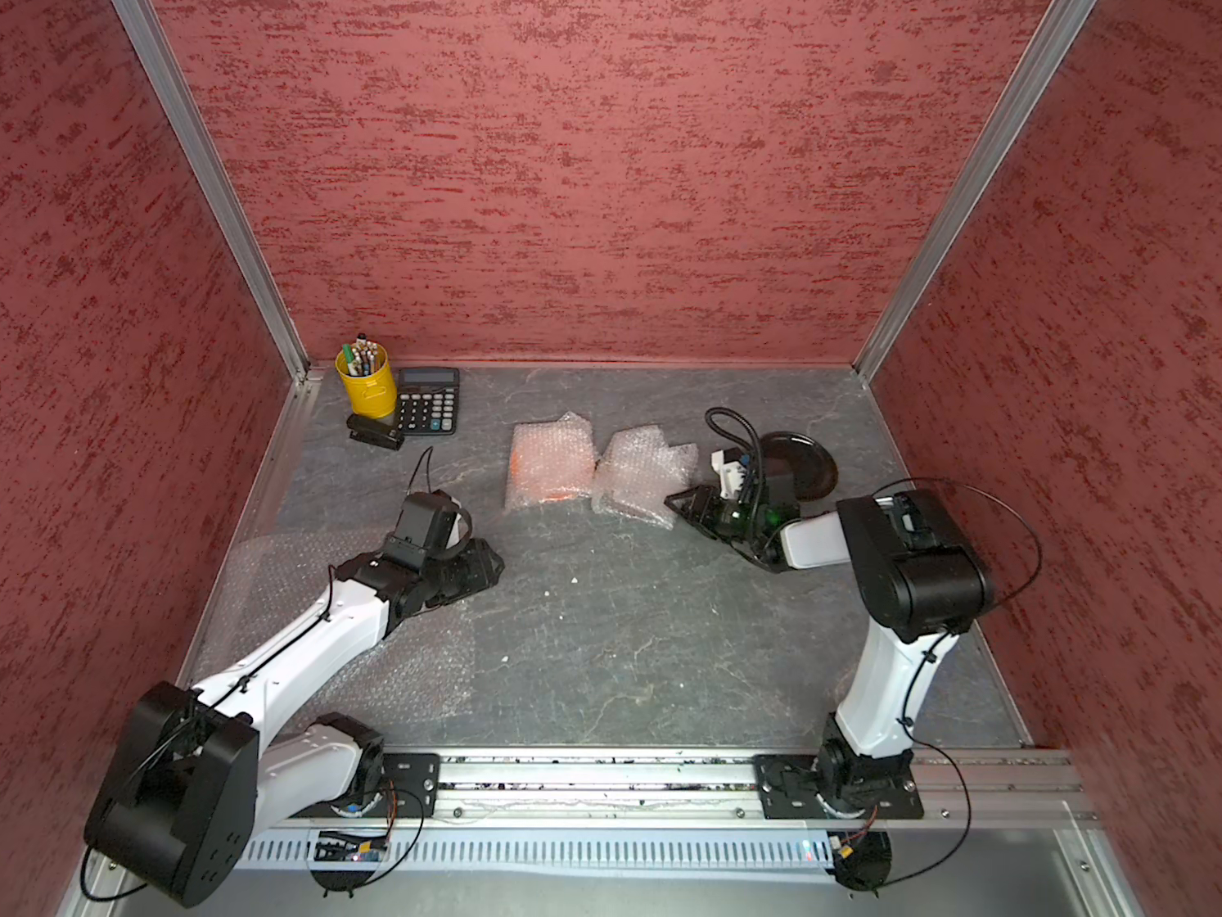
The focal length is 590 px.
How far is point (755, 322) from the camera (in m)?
1.18
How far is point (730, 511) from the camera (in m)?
0.90
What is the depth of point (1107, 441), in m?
0.73
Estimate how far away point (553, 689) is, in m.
0.83
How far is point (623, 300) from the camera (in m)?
1.13
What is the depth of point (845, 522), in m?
0.59
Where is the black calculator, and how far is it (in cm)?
(426, 400), 114.3 cm
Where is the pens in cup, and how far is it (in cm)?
(361, 359), 101.2 cm
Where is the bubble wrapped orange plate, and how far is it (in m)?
(551, 470), 1.024 m
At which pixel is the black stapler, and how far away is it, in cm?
(376, 431), 108.8 cm
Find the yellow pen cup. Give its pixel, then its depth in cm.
(367, 373), 105.2 cm
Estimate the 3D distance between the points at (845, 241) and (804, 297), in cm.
12.9
